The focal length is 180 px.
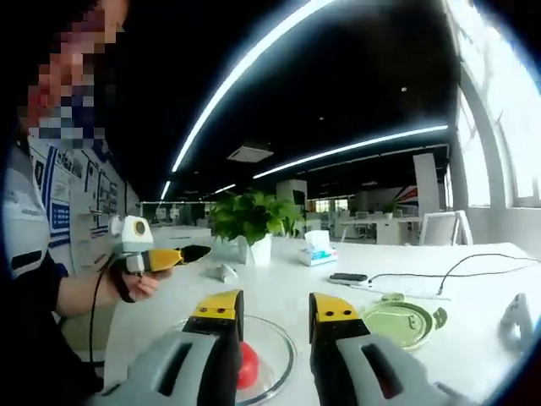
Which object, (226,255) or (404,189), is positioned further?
(404,189)

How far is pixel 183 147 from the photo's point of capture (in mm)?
3378

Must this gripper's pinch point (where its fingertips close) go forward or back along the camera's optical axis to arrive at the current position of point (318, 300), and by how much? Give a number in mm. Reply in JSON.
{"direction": "back", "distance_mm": 30}

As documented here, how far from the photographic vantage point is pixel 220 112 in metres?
2.562

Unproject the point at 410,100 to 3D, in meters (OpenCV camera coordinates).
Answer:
(2.184, -1.810, 1.975)

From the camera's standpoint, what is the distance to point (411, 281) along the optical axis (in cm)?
37.8

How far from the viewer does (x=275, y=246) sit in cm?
116.6

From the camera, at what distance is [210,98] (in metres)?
2.000

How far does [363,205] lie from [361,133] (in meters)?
2.270

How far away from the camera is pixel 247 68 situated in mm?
1469

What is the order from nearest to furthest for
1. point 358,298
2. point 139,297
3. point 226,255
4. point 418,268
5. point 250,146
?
1. point 139,297
2. point 358,298
3. point 418,268
4. point 226,255
5. point 250,146

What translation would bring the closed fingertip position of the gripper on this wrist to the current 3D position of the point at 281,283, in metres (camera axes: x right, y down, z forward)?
(-0.007, 0.171, 0.381)

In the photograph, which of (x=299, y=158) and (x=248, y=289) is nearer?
(x=248, y=289)

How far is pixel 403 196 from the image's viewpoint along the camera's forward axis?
420.6 cm

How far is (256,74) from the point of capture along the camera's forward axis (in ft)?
5.996

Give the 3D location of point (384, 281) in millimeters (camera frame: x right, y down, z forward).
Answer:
(303, 211, 425)

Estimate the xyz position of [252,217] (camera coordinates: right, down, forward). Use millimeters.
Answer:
(-101, 34, 660)

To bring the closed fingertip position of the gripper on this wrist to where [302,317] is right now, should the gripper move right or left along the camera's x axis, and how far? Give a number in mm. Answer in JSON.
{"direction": "right", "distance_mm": 34}

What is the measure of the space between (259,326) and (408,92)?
329.2 centimetres

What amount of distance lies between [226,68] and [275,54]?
2.056ft

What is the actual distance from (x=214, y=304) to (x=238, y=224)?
58.7 cm

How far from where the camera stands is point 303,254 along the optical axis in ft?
2.332

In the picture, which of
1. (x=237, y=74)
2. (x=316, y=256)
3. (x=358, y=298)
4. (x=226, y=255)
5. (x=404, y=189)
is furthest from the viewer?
(x=404, y=189)

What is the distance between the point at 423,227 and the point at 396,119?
2.626m

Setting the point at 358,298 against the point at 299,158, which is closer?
the point at 358,298

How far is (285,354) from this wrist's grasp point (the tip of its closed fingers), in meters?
0.176

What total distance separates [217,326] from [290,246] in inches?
43.57
